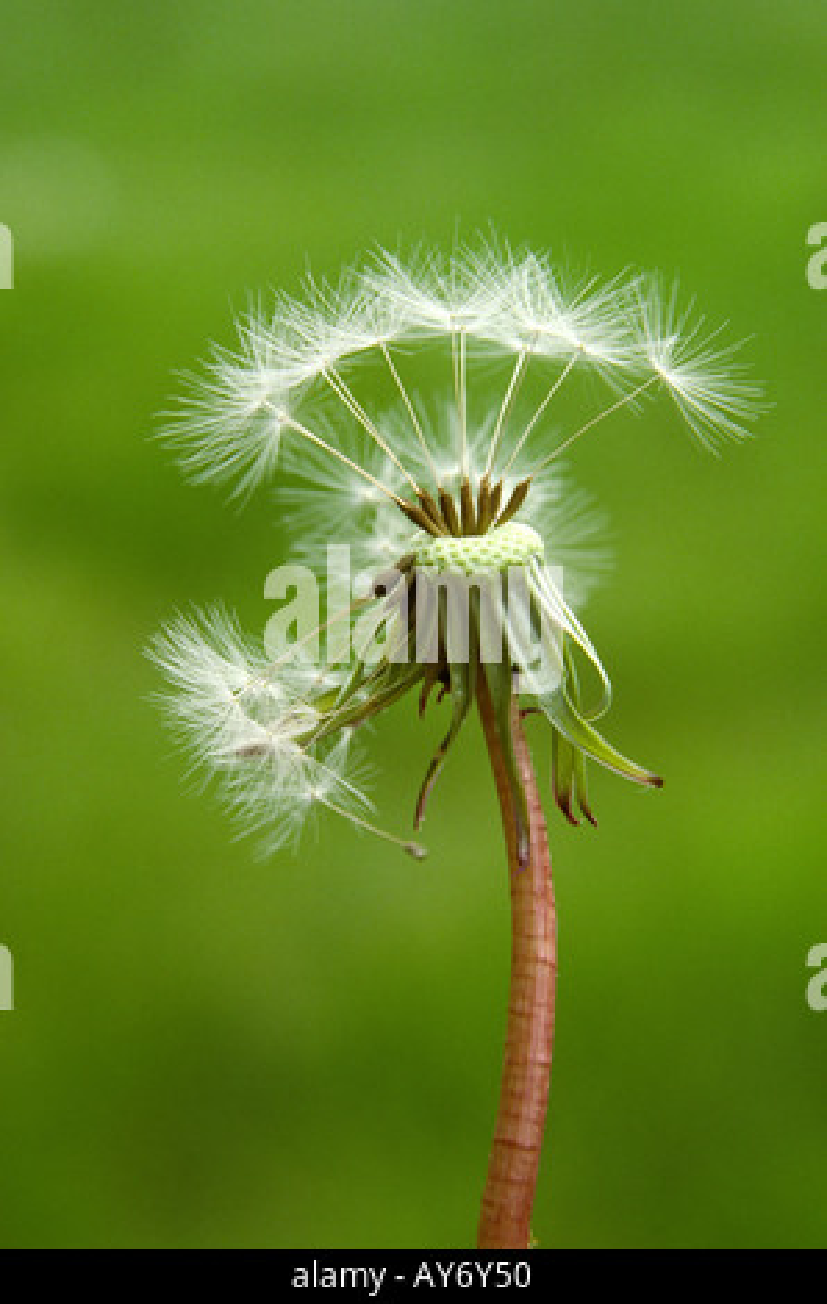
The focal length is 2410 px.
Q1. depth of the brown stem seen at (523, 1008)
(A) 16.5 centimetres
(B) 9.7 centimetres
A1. (A) 16.5 centimetres

